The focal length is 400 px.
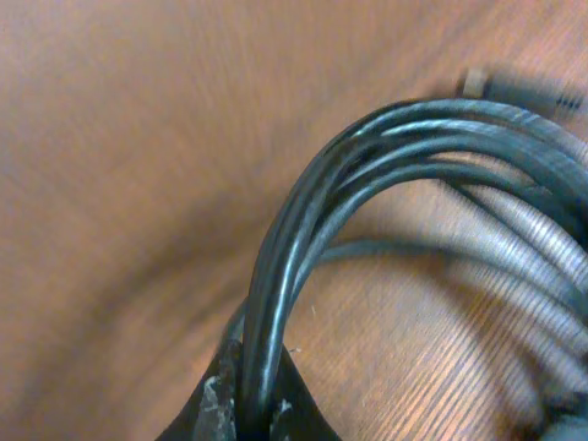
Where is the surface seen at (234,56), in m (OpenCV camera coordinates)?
(-0.035, -0.094, 0.227)

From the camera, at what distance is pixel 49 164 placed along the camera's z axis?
19.4 centimetres

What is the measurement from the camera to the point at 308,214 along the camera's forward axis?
0.306ft

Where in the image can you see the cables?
(395,129)

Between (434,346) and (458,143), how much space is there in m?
0.084

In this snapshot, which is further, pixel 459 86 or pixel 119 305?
pixel 459 86

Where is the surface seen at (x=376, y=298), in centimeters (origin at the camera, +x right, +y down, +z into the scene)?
(3.5, 3.3, 17.4)

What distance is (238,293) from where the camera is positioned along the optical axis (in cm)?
17.2

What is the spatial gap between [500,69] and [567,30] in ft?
0.175

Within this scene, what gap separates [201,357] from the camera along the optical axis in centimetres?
16.0

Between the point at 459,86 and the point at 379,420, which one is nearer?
the point at 379,420

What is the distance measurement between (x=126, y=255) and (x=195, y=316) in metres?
0.044

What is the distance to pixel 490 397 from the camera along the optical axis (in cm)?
16.0

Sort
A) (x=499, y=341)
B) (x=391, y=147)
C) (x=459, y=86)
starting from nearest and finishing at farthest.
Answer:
1. (x=391, y=147)
2. (x=499, y=341)
3. (x=459, y=86)

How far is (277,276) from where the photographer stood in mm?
84

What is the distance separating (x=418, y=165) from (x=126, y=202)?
0.441 feet

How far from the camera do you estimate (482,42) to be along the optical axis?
237mm

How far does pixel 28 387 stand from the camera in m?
0.152
